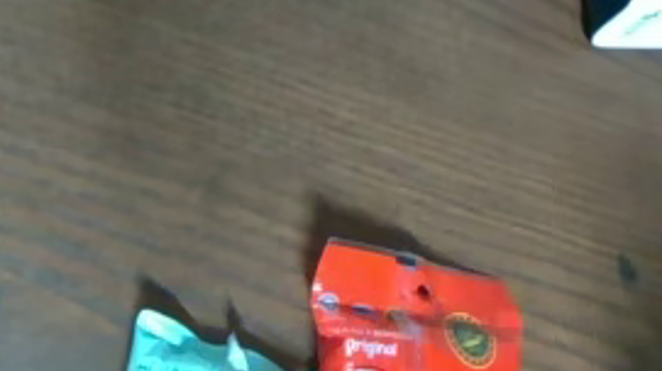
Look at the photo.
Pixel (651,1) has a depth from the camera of 15.7in.
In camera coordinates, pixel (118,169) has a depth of 13.9in.
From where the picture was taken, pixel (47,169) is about 13.5in away.
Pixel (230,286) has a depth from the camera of 14.3in.
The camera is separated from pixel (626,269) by 17.3in.
